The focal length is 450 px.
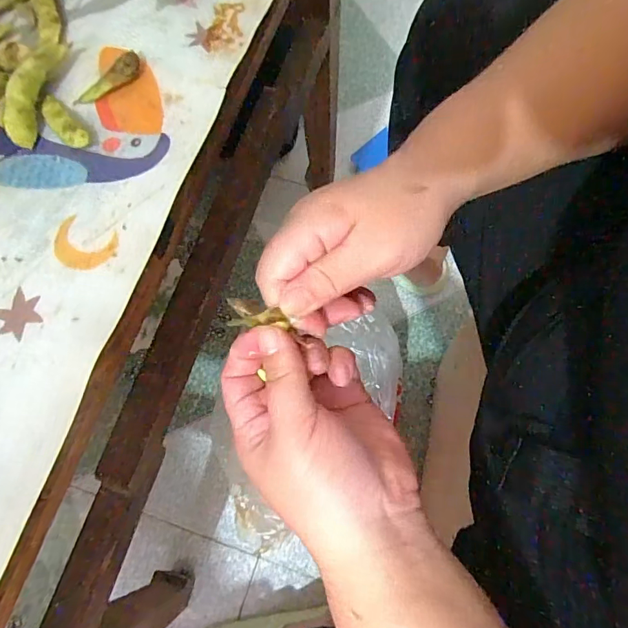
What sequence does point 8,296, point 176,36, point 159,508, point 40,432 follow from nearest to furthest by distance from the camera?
point 40,432
point 8,296
point 176,36
point 159,508

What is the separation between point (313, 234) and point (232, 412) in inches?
3.79

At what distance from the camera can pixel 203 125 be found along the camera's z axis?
0.759 feet

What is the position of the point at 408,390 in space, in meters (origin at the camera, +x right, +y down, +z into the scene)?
(0.147, 0.119, 0.698)

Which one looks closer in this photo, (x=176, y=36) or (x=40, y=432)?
(x=40, y=432)

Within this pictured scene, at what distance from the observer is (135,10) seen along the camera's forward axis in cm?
26.0

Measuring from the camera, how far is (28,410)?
0.608ft

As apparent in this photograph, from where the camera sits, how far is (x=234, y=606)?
24.22 inches

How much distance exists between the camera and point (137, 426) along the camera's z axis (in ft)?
1.150

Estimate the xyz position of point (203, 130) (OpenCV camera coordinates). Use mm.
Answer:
(-56, -94, 231)

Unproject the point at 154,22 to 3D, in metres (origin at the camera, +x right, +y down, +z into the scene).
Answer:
(-0.092, -0.167, 0.258)

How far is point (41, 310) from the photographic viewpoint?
0.654ft

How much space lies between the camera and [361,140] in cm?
87.9

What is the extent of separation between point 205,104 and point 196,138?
0.070 feet

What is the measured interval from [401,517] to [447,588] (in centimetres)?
3.3

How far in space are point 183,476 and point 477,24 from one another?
2.151 ft

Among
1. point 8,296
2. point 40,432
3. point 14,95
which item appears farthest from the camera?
point 14,95

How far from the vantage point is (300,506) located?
0.189 meters

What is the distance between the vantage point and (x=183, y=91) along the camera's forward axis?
0.785ft

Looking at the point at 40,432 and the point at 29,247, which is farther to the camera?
the point at 29,247

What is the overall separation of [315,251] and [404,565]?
0.139m

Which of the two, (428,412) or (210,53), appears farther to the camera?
(428,412)
